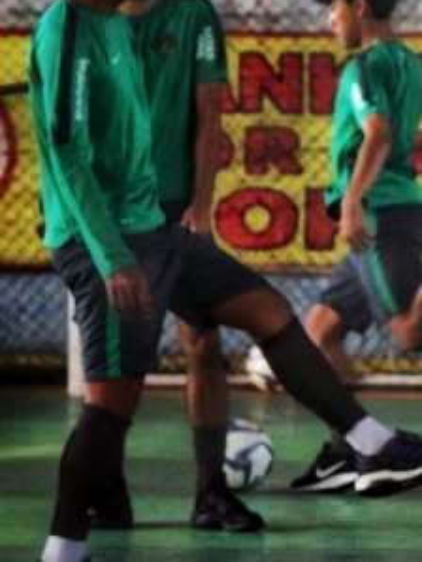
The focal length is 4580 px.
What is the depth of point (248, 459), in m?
17.016
